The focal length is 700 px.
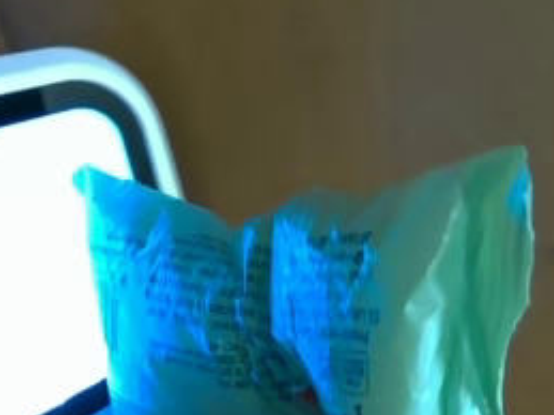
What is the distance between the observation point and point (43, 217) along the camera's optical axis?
161mm

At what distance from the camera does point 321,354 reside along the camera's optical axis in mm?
77

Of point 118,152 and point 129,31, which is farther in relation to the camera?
point 129,31

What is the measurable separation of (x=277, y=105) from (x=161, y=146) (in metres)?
0.066

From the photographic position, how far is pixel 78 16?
0.257 metres

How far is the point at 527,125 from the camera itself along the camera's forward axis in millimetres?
199

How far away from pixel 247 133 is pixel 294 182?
0.023 meters

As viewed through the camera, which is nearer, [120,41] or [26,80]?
[26,80]

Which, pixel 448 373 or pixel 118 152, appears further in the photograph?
pixel 118 152

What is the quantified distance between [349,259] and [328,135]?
0.154 metres

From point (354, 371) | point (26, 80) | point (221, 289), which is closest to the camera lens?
point (354, 371)

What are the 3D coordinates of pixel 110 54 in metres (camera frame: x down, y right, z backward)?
(-0.053, -0.057, -0.256)

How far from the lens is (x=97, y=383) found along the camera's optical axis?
0.556ft

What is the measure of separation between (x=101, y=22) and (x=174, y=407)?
0.181 m

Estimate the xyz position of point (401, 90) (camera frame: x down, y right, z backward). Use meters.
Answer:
(-0.036, 0.039, -0.213)

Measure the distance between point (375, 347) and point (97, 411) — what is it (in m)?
0.113

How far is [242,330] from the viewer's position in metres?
0.096

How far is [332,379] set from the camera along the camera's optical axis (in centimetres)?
7.5

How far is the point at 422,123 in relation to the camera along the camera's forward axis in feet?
0.701

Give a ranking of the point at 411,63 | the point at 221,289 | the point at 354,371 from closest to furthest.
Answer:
1. the point at 354,371
2. the point at 221,289
3. the point at 411,63

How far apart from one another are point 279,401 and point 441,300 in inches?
1.26

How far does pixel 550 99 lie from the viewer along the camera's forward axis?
0.633 feet

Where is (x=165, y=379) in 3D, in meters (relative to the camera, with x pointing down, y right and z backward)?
(0.025, -0.015, -0.104)
